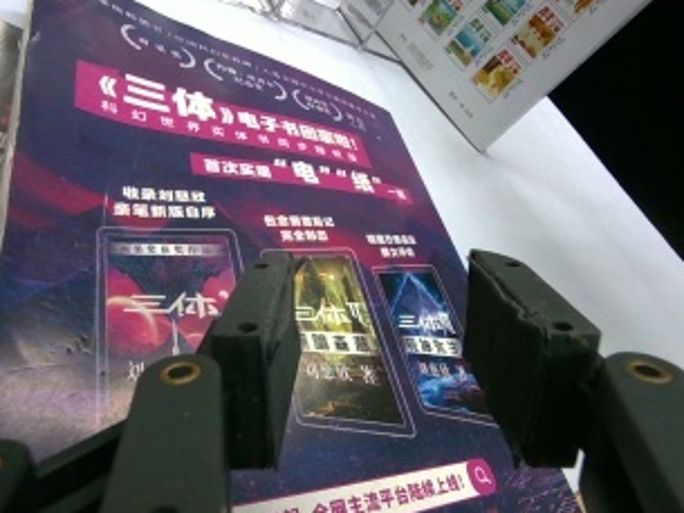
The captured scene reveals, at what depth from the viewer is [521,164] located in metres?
0.41

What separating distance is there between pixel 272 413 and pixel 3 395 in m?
0.06

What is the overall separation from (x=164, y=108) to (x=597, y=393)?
0.522 feet

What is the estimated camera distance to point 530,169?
1.371ft

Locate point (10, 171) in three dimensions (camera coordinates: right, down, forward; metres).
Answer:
(-0.082, -0.021, 0.119)

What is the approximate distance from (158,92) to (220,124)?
0.02 metres

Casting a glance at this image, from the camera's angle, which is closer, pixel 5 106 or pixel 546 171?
pixel 5 106

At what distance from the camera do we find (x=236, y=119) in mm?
191

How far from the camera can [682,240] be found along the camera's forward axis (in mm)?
561

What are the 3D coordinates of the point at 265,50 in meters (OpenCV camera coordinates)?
(-0.044, -0.120, 0.281)

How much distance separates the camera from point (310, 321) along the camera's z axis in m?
0.15

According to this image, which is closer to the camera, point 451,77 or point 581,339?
point 581,339

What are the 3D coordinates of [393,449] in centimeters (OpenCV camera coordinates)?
(1.5, 5.5, 13.9)

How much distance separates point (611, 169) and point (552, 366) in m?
0.65

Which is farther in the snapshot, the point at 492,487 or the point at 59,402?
the point at 492,487

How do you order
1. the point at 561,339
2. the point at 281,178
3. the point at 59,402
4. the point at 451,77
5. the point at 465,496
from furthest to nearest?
the point at 451,77
the point at 281,178
the point at 465,496
the point at 59,402
the point at 561,339

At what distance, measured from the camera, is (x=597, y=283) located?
0.34m

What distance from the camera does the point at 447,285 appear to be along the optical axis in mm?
204

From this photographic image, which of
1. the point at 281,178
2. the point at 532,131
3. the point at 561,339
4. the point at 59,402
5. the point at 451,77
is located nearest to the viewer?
the point at 561,339

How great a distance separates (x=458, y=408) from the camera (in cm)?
16.3

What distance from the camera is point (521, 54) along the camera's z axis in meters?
0.34

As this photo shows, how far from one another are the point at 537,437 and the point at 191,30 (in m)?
0.21

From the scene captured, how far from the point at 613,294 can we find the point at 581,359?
1.058 feet
